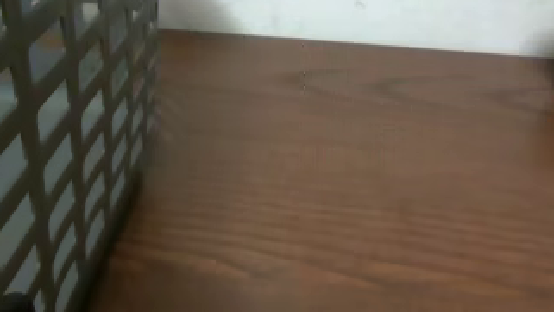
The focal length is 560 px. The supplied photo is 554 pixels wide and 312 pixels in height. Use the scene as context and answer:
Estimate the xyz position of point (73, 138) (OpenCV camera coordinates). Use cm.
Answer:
(-8.0, -0.7, 22.4)

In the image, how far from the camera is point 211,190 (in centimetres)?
39.0

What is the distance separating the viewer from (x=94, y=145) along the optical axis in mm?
253

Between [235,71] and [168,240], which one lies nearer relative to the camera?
[168,240]

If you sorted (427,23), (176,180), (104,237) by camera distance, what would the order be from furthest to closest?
(427,23), (176,180), (104,237)

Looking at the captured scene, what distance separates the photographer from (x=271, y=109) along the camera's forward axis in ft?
1.590

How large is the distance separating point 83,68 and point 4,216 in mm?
74

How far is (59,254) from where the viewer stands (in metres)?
0.234

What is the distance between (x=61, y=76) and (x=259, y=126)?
26.6 centimetres

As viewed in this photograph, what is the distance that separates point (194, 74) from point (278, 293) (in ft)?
0.905

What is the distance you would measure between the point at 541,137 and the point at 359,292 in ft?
0.805

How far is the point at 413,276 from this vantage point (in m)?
0.330

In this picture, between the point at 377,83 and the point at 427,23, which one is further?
the point at 427,23

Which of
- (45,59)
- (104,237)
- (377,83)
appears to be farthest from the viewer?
(377,83)

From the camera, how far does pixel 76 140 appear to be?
0.227m

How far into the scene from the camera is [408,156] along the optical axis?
434 millimetres

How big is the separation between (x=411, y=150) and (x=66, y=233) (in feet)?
0.924

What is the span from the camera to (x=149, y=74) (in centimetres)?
34.4

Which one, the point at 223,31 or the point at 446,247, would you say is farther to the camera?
the point at 223,31

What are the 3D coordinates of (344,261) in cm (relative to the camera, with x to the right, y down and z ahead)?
(4.1, 6.3, 33.9)

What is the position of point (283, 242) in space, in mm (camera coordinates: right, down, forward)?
(5, 53, 351)

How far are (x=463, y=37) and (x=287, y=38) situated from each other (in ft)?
0.627

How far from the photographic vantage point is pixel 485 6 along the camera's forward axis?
0.572 metres
